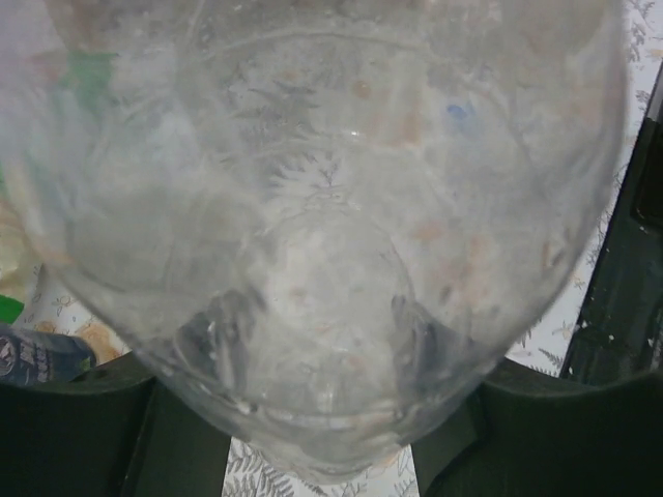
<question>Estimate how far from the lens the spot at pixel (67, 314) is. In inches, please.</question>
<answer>The spot at pixel (67, 314) sits about 13.0 inches away.</answer>
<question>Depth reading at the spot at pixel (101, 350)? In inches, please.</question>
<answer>Somewhere near 12.4 inches.</answer>
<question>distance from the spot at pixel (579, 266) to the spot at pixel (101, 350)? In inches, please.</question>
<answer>My estimate is 16.5 inches.</answer>
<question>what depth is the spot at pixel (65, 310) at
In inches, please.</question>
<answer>The depth is 13.0 inches.</answer>
